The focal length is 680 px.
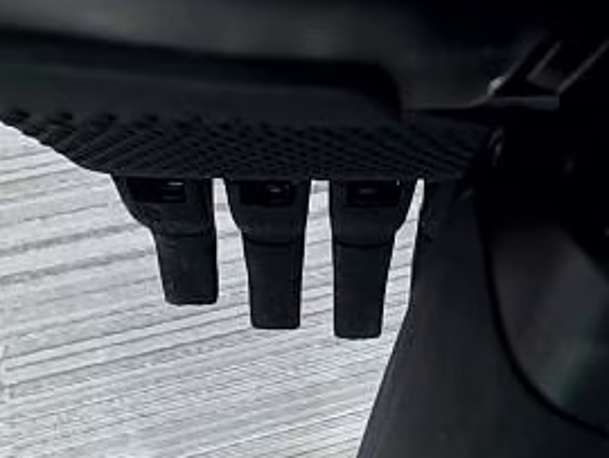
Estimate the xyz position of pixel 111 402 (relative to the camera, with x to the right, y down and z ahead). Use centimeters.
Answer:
(-16.2, 14.7, 57.5)

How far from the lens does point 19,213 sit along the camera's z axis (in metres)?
0.656

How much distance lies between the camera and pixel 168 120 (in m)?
0.072

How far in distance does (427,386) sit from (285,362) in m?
0.549

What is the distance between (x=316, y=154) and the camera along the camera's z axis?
0.255 feet

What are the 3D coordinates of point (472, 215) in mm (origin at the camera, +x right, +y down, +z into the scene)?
(14, -1, 57)

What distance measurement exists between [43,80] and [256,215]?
80 millimetres

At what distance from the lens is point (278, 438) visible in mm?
567

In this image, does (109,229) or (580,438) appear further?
(109,229)

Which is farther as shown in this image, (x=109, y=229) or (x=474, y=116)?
(x=109, y=229)

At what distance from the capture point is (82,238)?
0.646 m

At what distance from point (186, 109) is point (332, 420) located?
541 mm

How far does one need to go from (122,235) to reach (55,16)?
0.613 meters

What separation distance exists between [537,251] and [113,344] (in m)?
0.588

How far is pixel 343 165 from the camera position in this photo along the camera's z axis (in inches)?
3.15

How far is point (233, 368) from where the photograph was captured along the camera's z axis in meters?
0.594

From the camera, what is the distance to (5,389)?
57.7 cm

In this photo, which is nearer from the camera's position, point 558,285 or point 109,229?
point 558,285

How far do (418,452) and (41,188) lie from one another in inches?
26.10

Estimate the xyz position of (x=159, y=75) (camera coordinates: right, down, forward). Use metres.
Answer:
(-0.012, -0.012, 0.059)

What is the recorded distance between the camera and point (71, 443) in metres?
0.558
